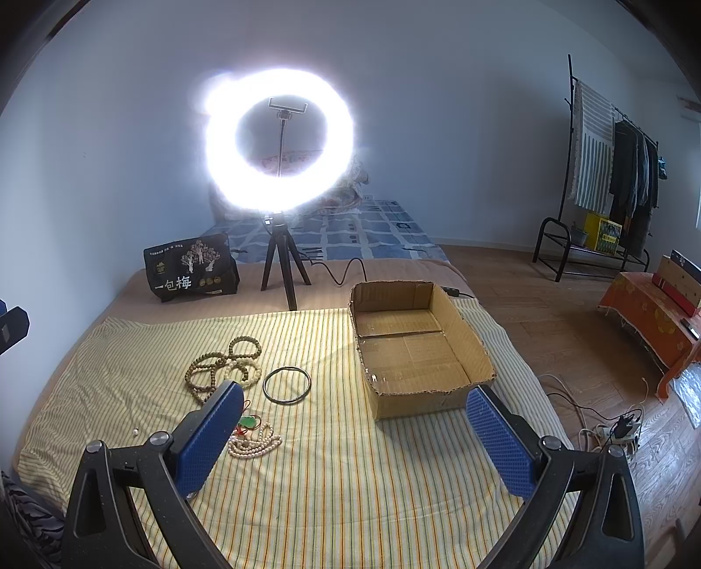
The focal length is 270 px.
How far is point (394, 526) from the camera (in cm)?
20.6
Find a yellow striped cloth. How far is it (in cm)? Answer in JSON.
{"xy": [356, 490], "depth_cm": 24.5}
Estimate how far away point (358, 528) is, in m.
0.206
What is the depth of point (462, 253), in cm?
178.8
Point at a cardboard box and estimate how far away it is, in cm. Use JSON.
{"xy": [422, 358], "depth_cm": 42.0}
